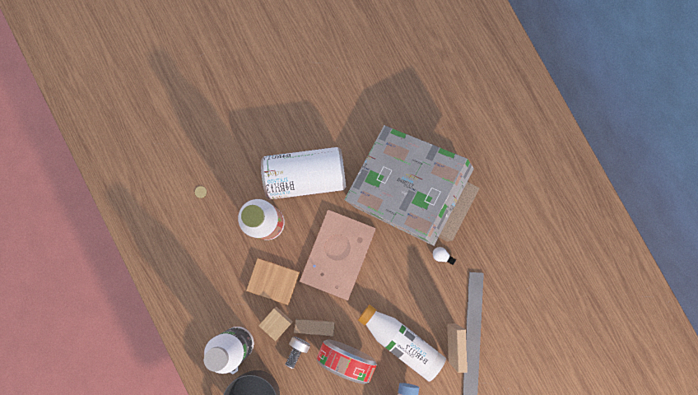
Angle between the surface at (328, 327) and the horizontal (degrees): 1
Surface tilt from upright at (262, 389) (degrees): 90
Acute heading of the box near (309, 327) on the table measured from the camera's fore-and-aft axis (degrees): 85
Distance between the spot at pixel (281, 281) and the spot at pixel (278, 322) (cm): 6.5
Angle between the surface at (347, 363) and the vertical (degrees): 89
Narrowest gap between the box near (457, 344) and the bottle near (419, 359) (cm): 0.7
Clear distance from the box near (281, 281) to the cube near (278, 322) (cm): 0.9
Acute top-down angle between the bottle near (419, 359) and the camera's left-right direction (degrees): 38
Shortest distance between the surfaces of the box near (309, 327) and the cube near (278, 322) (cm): 0.4
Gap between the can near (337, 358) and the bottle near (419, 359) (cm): 2.3
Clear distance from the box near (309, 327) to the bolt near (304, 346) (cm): 0.5
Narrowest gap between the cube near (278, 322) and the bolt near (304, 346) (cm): 1.5
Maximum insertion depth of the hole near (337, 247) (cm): 0.6
